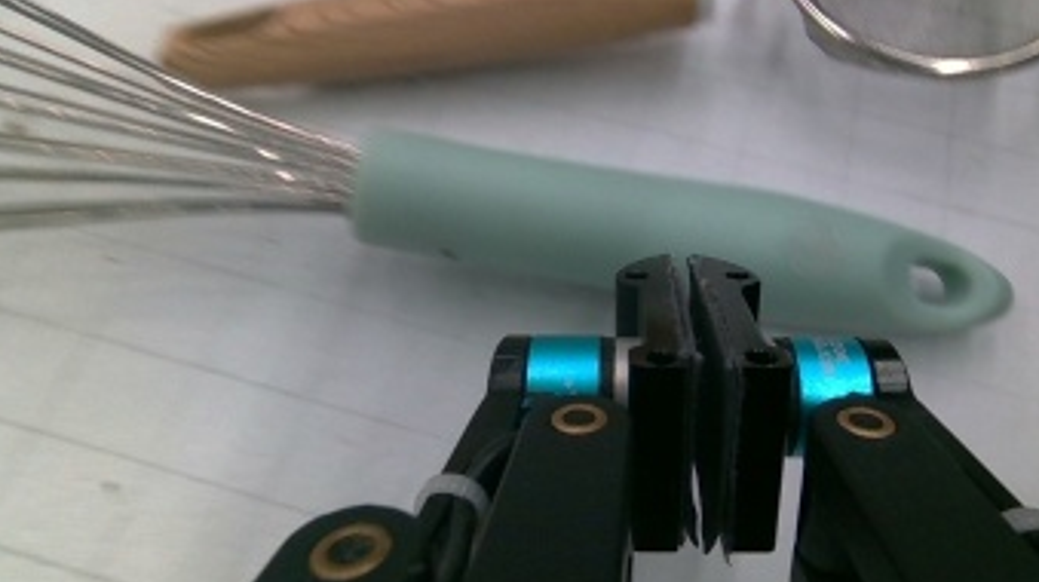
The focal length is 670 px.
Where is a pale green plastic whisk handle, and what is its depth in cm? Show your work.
Position in the image: (556, 219)
Edge pixels: (360, 177), (1007, 302)
Size in the image = √((1007 − 360)² + (302 − 177)²) = 659 px
Actual size ≈ 13.1 cm
Distance = focal length × actual size / size in the image = 670 × 13.1 / 659 = 13.3 cm
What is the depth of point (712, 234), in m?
0.115
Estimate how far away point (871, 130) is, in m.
0.159
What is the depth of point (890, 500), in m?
0.060
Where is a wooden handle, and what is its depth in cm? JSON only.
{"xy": [528, 10], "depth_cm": 14.0}
